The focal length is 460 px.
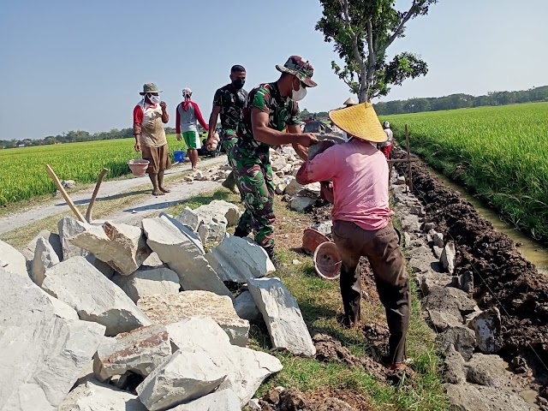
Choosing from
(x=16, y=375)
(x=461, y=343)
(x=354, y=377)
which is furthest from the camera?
(x=461, y=343)

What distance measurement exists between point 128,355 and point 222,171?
9079 mm

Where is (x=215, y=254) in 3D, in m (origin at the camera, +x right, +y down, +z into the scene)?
(-0.53, 0.45, 4.15)

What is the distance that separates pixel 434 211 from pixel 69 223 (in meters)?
6.76

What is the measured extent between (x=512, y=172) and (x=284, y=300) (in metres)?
6.98

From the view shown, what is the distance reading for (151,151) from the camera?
8242mm

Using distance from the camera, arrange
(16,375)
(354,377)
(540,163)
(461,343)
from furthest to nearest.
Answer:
(540,163) → (461,343) → (354,377) → (16,375)

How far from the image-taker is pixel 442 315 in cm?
409

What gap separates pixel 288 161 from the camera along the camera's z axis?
41.4ft

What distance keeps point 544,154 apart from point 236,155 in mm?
6804

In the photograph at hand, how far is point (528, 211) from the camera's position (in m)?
7.11

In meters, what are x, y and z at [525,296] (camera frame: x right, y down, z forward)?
(2.42, 0.88, 4.40)

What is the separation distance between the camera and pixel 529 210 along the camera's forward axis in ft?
23.4

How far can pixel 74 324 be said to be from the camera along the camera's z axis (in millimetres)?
2322

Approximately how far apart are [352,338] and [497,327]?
132 centimetres

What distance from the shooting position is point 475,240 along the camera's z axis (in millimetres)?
6375

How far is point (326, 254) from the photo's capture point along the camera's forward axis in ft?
15.1

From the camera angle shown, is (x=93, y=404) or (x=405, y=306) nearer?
(x=93, y=404)

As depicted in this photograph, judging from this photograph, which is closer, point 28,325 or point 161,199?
point 28,325

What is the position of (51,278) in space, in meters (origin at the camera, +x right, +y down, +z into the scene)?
(-1.44, 0.47, 2.96)

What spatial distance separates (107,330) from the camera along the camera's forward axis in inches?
113

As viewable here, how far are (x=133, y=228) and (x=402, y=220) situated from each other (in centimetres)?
525
